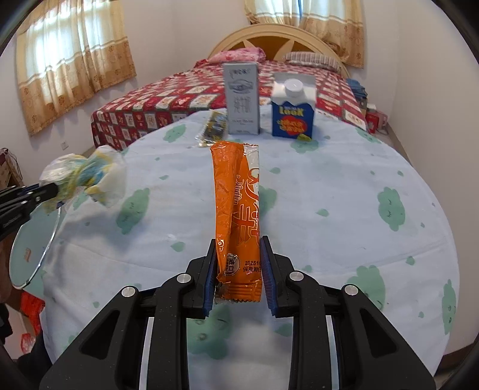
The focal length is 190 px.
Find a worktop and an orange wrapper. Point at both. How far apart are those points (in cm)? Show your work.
Worktop: at (329, 210), depth ≈ 18.2 cm
Orange wrapper: at (236, 210), depth ≈ 12.9 cm
Gap across the image ≈ 10.0 cm
Depth gap = 18.2 - 12.9 = 5.3 cm
Straight-line distance = √(gap across the image² + depth gap²) = √(10.0² + 5.3²) = 11.3 cm
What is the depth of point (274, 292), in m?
0.071
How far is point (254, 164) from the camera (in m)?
0.165
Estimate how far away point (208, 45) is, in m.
2.026
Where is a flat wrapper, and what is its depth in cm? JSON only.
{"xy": [214, 129], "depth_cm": 31.1}
